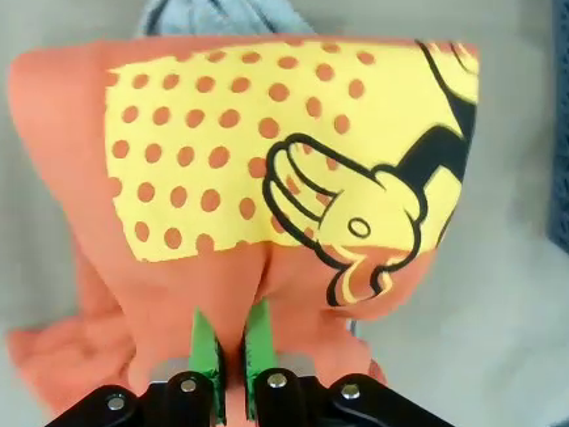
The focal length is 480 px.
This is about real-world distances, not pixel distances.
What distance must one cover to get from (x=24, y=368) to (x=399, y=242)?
30.2 centimetres

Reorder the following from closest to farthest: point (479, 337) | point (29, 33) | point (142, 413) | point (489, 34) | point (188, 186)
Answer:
1. point (142, 413)
2. point (188, 186)
3. point (29, 33)
4. point (489, 34)
5. point (479, 337)

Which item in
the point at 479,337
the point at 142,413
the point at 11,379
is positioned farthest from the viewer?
the point at 479,337

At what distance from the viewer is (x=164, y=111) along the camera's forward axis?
0.433ft

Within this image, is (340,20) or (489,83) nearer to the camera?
(340,20)

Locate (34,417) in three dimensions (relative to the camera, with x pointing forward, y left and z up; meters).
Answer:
(0.351, 0.213, -0.185)

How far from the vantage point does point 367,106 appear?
13.7 centimetres

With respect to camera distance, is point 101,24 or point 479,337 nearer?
point 101,24

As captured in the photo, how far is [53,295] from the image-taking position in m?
0.315

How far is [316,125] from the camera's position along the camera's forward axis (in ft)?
0.439

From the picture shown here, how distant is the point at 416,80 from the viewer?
0.463ft

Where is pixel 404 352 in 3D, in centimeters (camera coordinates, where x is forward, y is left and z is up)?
(39.0, -10.5, -12.0)

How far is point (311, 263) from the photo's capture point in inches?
5.28

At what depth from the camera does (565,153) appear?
337mm

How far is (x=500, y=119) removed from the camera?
33.3 cm

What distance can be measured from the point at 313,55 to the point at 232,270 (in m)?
0.068

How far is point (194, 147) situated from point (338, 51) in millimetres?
54

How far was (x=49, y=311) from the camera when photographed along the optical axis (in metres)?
0.319

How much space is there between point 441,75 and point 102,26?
0.694 ft

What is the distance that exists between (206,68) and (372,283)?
8.1 cm

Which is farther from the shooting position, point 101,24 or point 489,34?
point 489,34

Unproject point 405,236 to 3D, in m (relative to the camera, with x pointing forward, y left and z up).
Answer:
(0.139, -0.036, -0.007)

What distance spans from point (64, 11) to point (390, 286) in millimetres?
248
